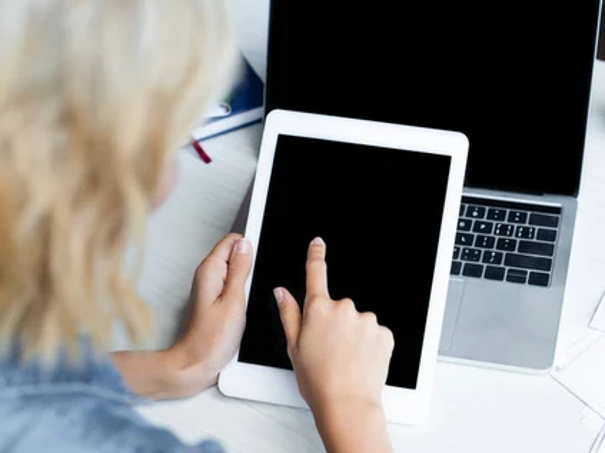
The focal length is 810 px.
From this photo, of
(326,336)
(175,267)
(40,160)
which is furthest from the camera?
(175,267)

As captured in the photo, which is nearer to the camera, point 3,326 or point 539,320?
point 3,326

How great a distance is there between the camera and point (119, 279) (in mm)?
549

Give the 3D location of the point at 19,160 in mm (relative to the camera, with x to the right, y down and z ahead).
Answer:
(-157, -36, 459)

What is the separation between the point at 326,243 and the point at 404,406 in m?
0.18

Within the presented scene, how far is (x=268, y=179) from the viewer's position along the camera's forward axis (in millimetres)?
842

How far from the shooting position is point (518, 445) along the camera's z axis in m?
0.74

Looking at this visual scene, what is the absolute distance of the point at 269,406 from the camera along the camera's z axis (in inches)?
31.0

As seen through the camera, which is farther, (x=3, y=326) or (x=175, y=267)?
(x=175, y=267)

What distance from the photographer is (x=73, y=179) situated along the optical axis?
0.48 metres

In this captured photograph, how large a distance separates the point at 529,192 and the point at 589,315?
15cm

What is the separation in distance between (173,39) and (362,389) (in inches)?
15.1

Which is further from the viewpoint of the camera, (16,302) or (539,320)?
(539,320)

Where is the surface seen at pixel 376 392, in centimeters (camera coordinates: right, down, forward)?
(7, 15, 74)

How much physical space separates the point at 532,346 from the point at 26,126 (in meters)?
0.53

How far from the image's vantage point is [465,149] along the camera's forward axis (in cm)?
82

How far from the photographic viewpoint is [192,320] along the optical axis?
0.81 meters

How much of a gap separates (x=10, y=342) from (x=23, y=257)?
0.24 feet

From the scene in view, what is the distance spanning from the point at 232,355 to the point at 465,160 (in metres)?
0.30

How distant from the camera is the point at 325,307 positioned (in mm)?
775

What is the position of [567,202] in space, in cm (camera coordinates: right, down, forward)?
(28, -3, 87)

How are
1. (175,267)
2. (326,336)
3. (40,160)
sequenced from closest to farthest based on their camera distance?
(40,160), (326,336), (175,267)

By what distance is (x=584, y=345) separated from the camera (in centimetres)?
80
